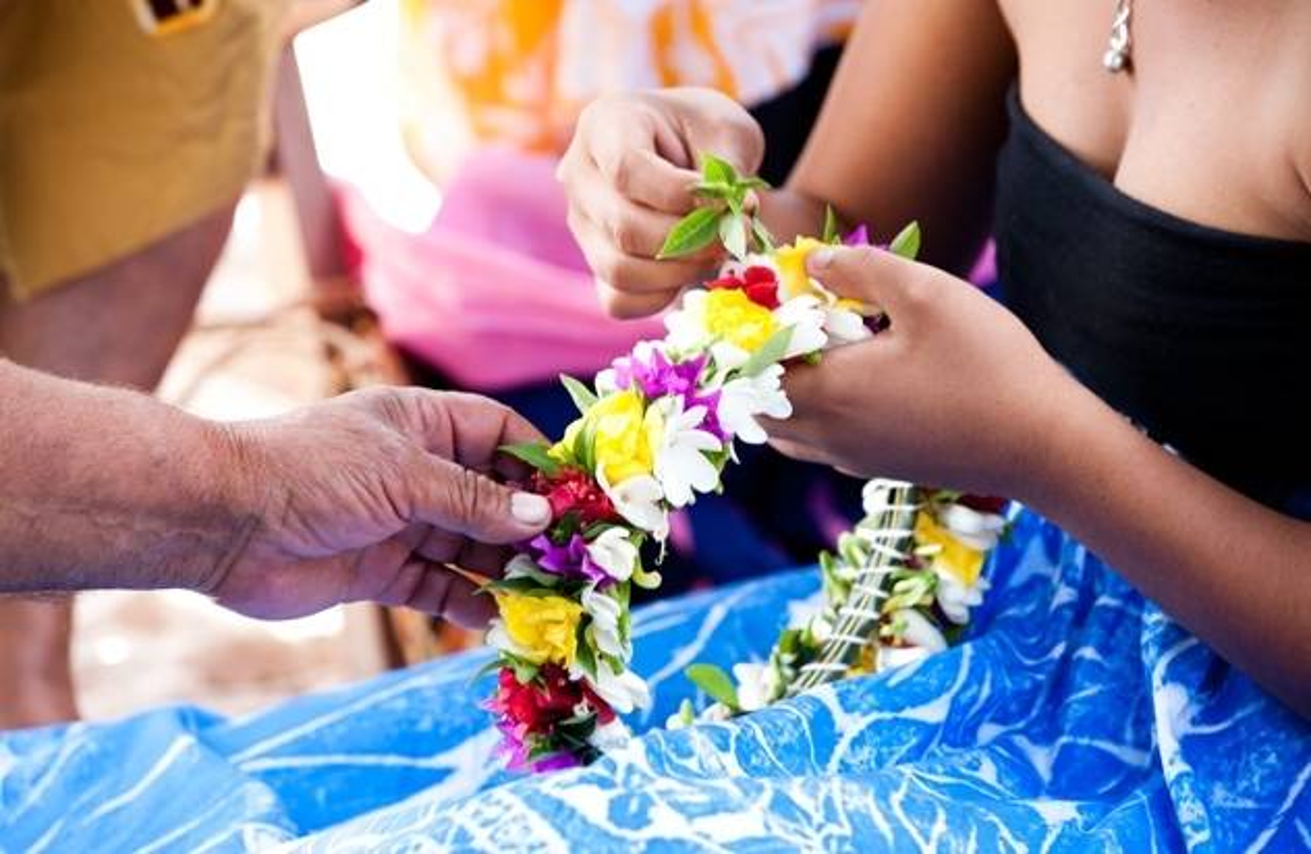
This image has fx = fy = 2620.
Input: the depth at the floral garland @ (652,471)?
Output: Depth: 4.3 feet.
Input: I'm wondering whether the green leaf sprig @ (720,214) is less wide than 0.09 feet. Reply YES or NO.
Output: NO.
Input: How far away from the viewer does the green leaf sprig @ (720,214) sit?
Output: That's 4.5 feet.
